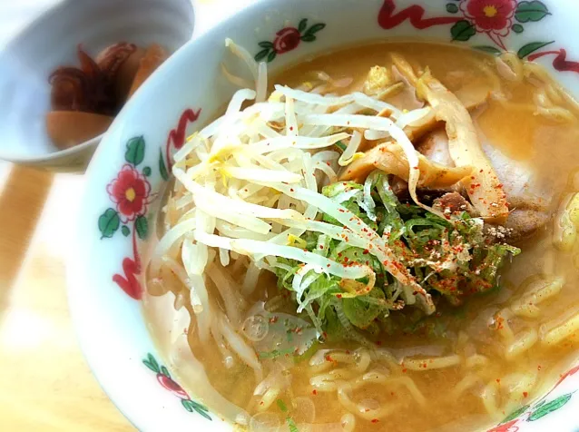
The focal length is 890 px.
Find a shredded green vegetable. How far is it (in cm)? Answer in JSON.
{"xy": [412, 246], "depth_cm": 28.8}
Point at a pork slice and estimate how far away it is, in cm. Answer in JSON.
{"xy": [512, 181], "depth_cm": 30.7}
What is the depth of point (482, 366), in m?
0.292
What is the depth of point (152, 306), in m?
0.311
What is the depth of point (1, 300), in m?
0.357
